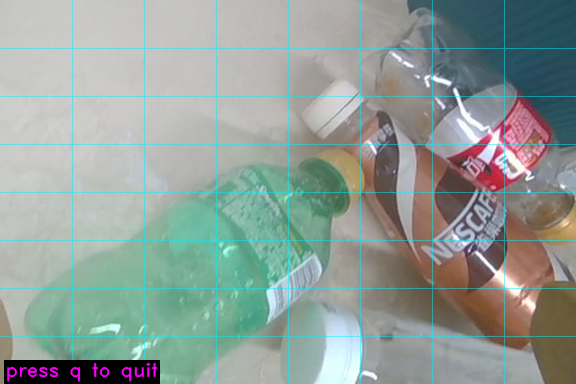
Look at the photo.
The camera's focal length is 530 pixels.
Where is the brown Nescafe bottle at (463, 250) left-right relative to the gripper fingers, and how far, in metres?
right: 0.095 metres
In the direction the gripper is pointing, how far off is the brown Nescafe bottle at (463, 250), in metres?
0.130 metres
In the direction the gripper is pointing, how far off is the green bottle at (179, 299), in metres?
0.064 metres
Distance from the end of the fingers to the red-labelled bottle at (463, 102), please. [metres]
0.223 metres
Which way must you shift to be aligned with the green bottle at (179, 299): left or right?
left
